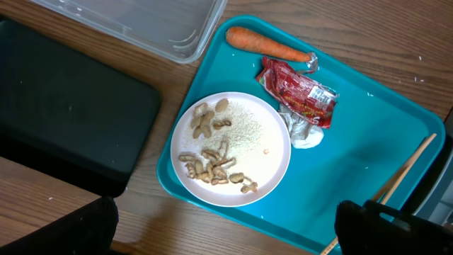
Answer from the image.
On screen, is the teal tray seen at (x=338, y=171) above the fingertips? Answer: yes
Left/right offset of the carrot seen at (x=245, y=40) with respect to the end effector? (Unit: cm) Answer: right: 2.6
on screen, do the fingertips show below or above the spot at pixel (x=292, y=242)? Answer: above
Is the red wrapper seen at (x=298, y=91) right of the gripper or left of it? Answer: right
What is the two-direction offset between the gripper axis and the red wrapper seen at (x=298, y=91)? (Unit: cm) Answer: right: 10.7, down: 3.1
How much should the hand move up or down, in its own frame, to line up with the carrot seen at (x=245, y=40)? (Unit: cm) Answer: up: 4.2
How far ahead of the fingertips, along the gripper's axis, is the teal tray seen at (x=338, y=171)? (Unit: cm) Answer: 25.1
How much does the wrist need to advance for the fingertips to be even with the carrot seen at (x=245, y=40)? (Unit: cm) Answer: 26.9
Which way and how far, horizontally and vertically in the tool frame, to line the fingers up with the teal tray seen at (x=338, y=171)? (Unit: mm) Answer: right: 192, down: 168
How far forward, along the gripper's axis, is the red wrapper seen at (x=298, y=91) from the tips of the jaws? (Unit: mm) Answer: 265
